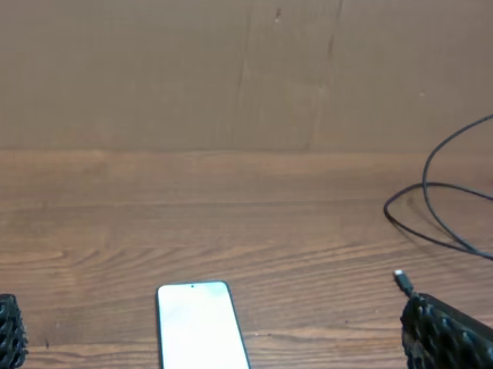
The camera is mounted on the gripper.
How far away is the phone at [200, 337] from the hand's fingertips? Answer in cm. ~26.6 centimetres
